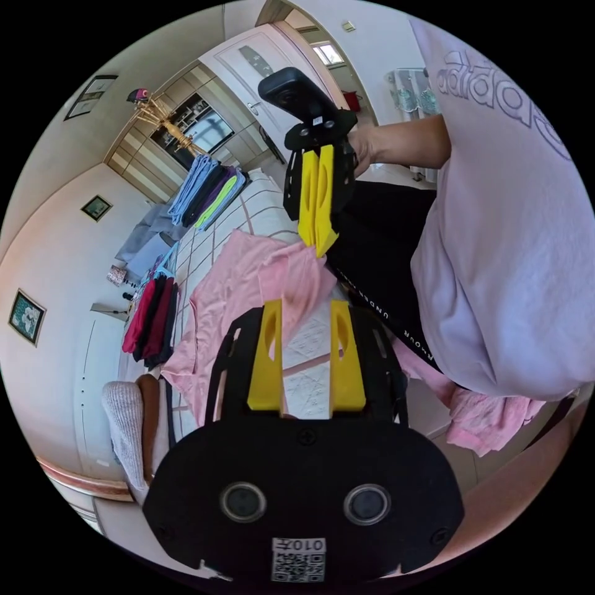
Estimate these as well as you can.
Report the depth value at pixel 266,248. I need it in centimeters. 59
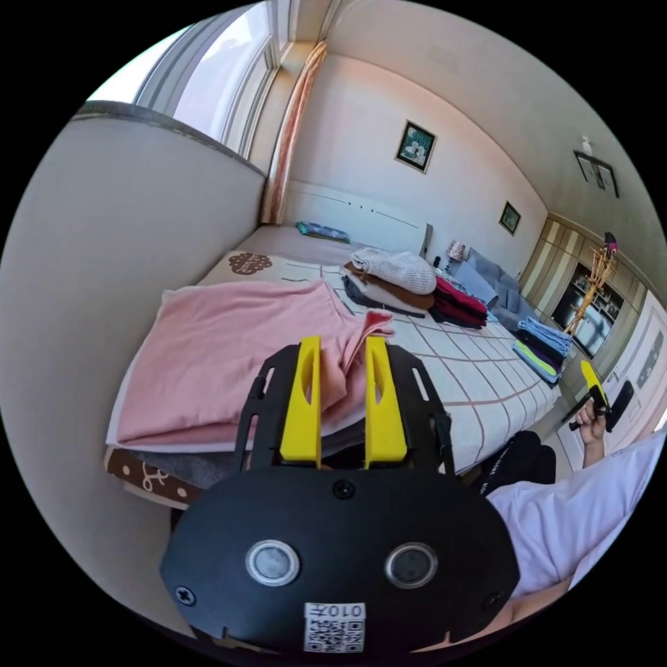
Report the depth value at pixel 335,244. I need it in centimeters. 216
